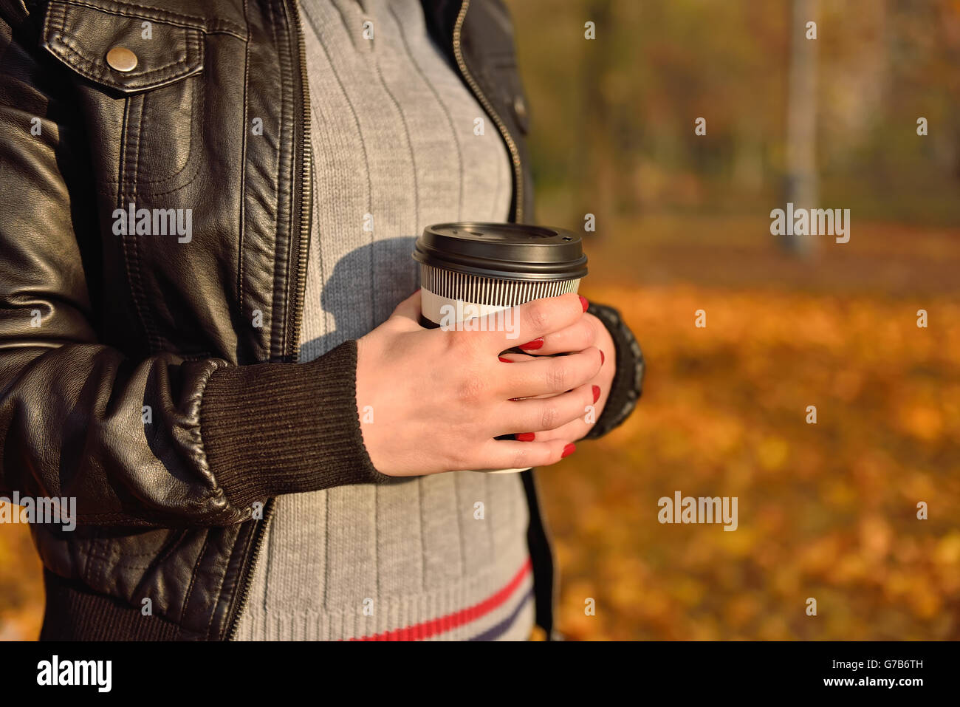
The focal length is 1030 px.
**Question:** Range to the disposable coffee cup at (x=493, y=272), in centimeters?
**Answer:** 54.3 cm

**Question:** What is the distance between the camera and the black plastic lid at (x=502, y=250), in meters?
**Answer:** 0.542 m

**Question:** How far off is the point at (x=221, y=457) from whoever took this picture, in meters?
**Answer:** 0.530 m

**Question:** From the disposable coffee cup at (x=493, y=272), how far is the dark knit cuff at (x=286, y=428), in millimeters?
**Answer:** 135 mm

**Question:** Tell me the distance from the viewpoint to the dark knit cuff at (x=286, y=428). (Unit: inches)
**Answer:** 21.0 in

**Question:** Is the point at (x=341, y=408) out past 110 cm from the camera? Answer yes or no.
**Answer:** no

